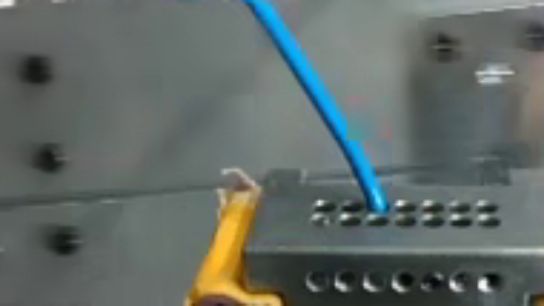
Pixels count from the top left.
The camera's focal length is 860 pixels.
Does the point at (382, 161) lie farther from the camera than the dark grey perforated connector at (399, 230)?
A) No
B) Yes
B

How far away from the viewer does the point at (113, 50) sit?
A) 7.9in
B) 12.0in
B

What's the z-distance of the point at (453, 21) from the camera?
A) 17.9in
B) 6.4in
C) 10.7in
C

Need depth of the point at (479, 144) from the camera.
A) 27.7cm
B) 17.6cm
A

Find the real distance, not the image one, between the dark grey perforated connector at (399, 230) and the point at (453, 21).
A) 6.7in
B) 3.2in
A

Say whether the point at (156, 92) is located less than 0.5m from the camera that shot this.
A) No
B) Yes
B

